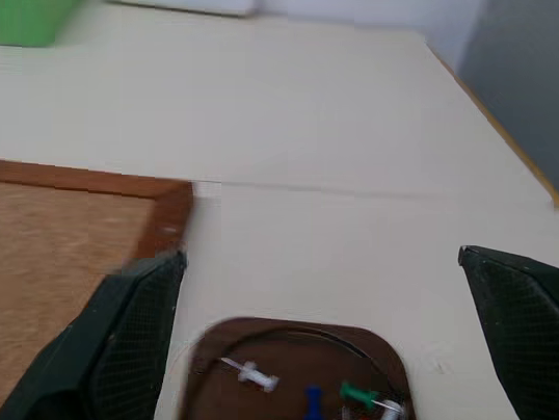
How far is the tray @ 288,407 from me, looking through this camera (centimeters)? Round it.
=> 16 cm from the camera.
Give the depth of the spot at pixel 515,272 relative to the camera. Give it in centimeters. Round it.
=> 8 cm.
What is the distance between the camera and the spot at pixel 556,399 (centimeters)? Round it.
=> Around 7 cm.
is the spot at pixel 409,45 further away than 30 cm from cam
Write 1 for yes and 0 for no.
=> 1
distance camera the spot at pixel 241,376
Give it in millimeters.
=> The camera is 161 mm from the spot at pixel 241,376.
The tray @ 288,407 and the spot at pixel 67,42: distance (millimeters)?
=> Around 431 mm.
